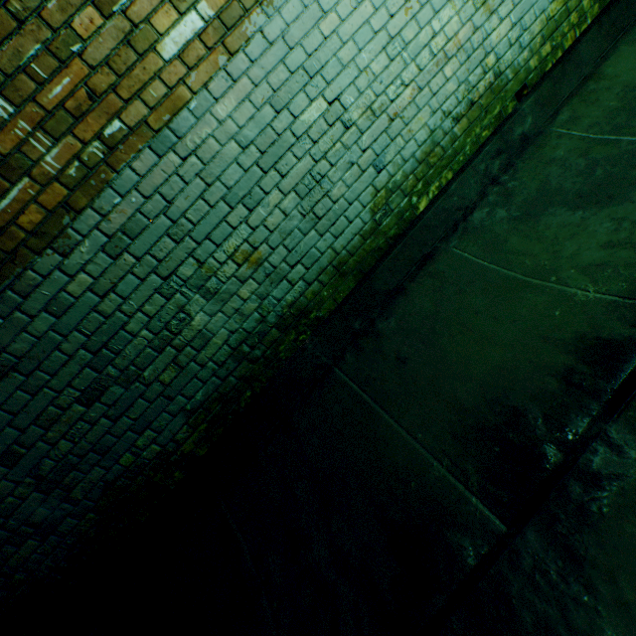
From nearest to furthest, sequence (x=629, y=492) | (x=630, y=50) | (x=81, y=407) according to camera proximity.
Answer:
1. (x=629, y=492)
2. (x=81, y=407)
3. (x=630, y=50)

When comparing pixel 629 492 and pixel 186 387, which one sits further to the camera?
pixel 186 387

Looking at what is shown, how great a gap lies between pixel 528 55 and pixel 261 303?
113 inches

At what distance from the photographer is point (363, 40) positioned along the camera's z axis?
6.77 feet

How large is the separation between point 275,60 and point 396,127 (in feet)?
3.00

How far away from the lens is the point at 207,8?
1.73 m

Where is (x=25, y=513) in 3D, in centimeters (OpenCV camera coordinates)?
(-189, 126, 206)

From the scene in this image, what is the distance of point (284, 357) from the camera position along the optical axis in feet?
7.97

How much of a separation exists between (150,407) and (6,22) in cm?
212

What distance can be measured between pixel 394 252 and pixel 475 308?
70 centimetres

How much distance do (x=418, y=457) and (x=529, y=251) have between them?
1524mm

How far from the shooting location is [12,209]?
5.43 feet

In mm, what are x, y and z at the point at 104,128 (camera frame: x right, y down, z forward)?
(-1145, -1017, 1708)

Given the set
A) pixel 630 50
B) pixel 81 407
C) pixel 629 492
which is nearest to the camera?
pixel 629 492

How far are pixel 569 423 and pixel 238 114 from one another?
2.40 m

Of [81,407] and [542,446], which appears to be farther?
[81,407]

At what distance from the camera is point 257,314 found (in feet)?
7.45

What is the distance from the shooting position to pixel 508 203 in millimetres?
2363

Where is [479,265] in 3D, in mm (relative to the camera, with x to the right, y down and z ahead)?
(1143, -369, 2250)

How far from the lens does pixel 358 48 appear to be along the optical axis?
6.78 feet

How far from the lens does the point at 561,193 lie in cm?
221

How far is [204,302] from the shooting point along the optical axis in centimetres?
212

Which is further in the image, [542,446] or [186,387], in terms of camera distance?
[186,387]
